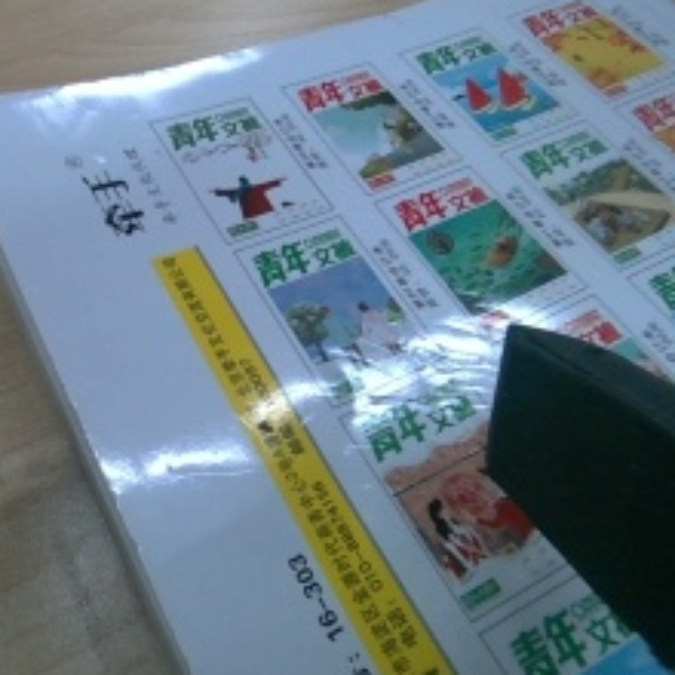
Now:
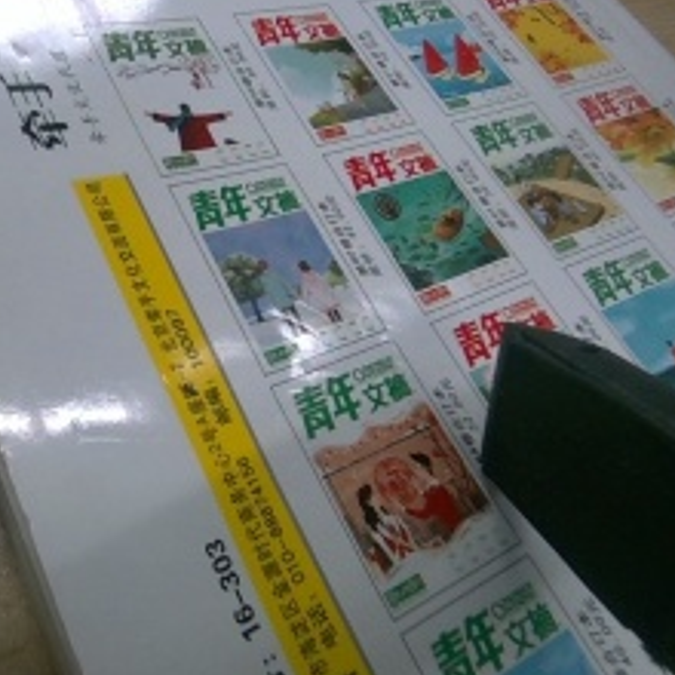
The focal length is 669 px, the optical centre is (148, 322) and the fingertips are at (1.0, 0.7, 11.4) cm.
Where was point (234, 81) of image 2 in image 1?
[286, 148]
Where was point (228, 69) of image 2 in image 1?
[280, 138]
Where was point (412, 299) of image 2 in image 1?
[470, 325]
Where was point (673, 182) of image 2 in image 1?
out of view
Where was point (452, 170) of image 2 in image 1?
[503, 198]
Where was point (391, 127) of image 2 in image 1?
[438, 167]
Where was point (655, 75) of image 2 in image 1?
out of view
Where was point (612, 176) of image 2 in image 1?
out of view
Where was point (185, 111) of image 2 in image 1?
[244, 183]
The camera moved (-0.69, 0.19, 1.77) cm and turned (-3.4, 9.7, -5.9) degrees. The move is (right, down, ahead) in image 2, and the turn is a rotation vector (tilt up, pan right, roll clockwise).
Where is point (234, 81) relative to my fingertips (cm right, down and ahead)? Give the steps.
Same point in image 1: (286, 148)
Lens distortion: small
Corrected for the turn = (286, 148) rotated by (3.4, -9.7, 5.9) degrees = (191, 119)
Shift in x = 191 - 234 = -43 px
Pixels from centre = 191 - 148 = 43 px
Depth = (focal length × move right - pixels from centre × move ahead) / shift = (669 × (-0.69) - 43 × 1.77) / (-43) = (-461.61 - 76.11) / (-43) = -537.72 / (-43) = 12.5 cm
Right of the camera = (x - centre x) × depth / focal length = (234 - 148) × 12.5 / 669 = 1.6 cm
Down from the camera = (y - centre y) × depth / focal length = (81 - 322) × 12.5 / 669 = -4.5 cm
From the fingertips = (right, down, depth) - fingertips = (1.6, -4.5, 12.5) - (1.0, 0.7, 11.4) = (0.6, -5.2, 1.1) cm
Would the fingertips close on that exact spot? no
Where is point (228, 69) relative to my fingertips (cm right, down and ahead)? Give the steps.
Same point in image 1: (280, 138)
Lens distortion: small
Corrected for the turn = (280, 138) rotated by (3.4, -9.7, 5.9) degrees = (187, 108)
Shift in x = 187 - 228 = -41 px
Pixels from centre = 187 - 148 = 39 px
Depth = (focal length × move right - pixels from centre × move ahead) / shift = (669 × (-0.69) - 39 × 1.77) / (-41) = (-461.61 - 69.03) / (-41) = -530.64 / (-41) = 12.9 cm
Right of the camera = (x - centre x) × depth / focal length = (228 - 148) × 12.9 / 669 = 1.5 cm
Down from the camera = (y - centre y) × depth / focal length = (69 - 322) × 12.9 / 669 = -4.9 cm
From the fingertips = (right, down, depth) - fingertips = (1.5, -4.9, 12.9) - (1.0, 0.7, 11.4) = (0.5, -5.6, 1.5) cm
Would the fingertips close on that exact spot? no
